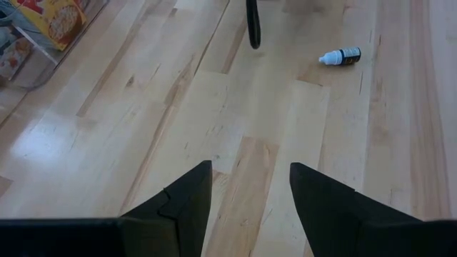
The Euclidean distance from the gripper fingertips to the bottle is 25 cm.
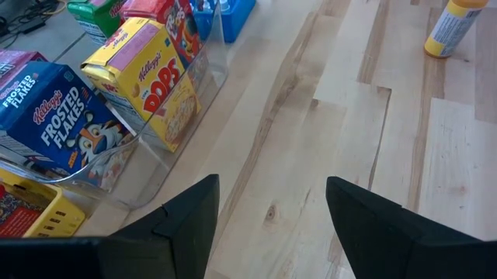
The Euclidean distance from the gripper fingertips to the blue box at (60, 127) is 20 cm.
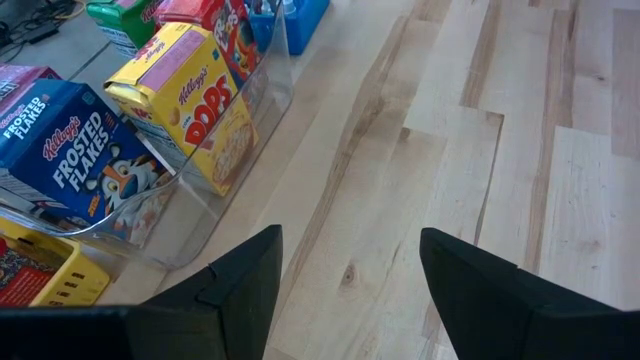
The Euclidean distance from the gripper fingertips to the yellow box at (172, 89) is 17 cm.
